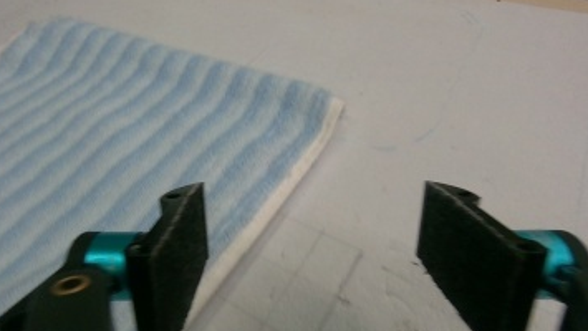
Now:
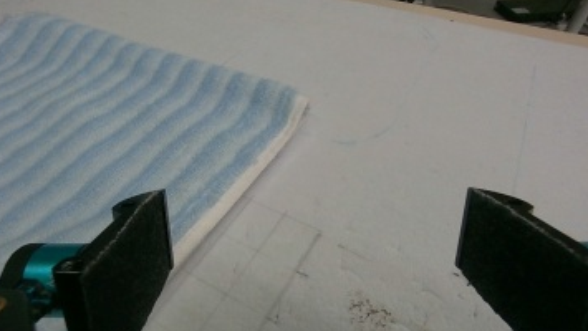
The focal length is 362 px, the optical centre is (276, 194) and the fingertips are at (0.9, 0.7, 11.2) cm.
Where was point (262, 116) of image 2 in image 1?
[294, 122]
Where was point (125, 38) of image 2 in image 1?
[148, 41]
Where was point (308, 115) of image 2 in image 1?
[344, 118]
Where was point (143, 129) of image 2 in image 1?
[171, 141]
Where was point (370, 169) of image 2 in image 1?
[413, 179]
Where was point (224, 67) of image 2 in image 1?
[251, 67]
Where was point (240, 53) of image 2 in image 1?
[268, 50]
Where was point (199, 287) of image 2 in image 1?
[235, 314]
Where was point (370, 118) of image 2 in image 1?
[411, 119]
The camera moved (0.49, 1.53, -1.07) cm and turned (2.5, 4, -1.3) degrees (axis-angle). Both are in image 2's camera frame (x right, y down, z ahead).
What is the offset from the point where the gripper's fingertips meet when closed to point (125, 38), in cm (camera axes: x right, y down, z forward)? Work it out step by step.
Same point in image 1: (148, 41)
Lens distortion: small
Corrected for the turn = (148, 41) rotated by (-2.5, -4, 1.3) degrees = (125, 52)
Disparity in y = 52 - 38 = 14 px
Pixels from centre = 52 - 194 = -142 px
Depth = (focal length * move down - pixels from centre * move ahead) / disparity = (362 * 1.53 - (-142) * (-1.07)) / 14 = (553.86 - 151.94) / 14 = 401.92 / 14 = 28.7 cm
Right of the camera ~ -12.1 cm
Down from the camera ~ -12.5 cm
From the fingertips = (right, down, depth) - fingertips = (-12.1, -12.5, 28.7) - (0.9, 0.7, 11.2) = (-13.0, -13.2, 17.5) cm
Between the fingers? no
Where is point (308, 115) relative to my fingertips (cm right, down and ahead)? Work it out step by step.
Same point in image 1: (344, 118)
Lens distortion: small
Corrected for the turn = (344, 118) rotated by (-2.5, -4, 1.3) degrees = (319, 136)
Disparity in y = 136 - 115 = 21 px
Pixels from centre = 136 - 194 = -58 px
Depth = (focal length * move down - pixels from centre * move ahead) / disparity = (362 * 1.53 - (-58) * (-1.07)) / 21 = (553.86 - 62.06) / 21 = 491.8 / 21 = 23.4 cm
Right of the camera = (x - centre x) * depth / focal length = (308 - 276) * 23.4 / 362 = 2.1 cm
Down from the camera = (y - centre y) * depth / focal length = (115 - 194) * 23.4 / 362 = -5.1 cm
From the fingertips = (right, down, depth) - fingertips = (2.1, -5.1, 23.4) - (0.9, 0.7, 11.2) = (1.2, -5.8, 12.2) cm
Between the fingers? no
